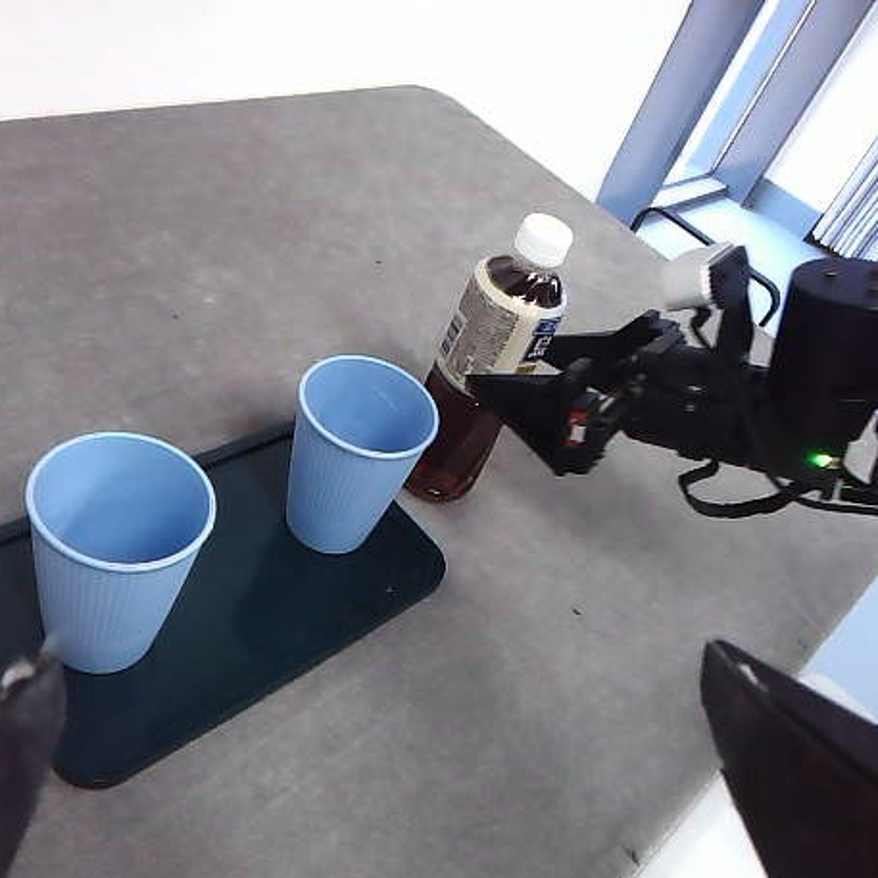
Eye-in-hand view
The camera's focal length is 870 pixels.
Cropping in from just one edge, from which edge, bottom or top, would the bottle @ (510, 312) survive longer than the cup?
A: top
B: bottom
B
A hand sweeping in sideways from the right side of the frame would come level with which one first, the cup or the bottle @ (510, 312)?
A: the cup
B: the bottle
B
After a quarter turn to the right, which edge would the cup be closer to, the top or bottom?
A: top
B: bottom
A
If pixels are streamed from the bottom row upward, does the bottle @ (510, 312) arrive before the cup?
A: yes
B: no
B
